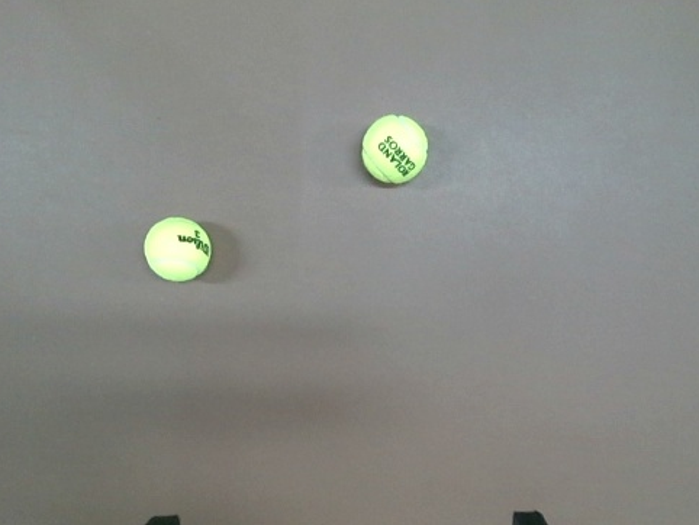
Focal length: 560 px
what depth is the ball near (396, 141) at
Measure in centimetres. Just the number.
56.3
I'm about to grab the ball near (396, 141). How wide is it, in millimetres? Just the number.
65
